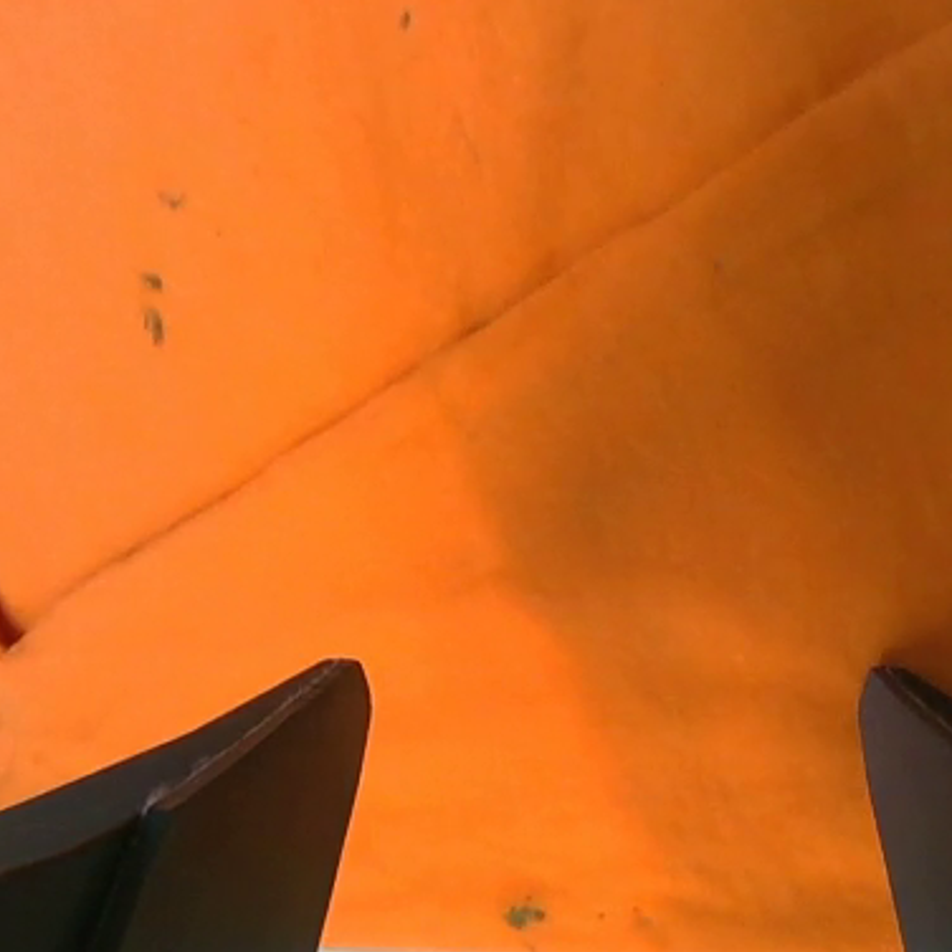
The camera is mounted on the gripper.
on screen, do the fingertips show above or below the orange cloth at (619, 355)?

In the image, the fingertips are below the orange cloth at (619, 355).

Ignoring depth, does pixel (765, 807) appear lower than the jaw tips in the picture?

Yes.

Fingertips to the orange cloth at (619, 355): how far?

About 5.0 cm straight-line.

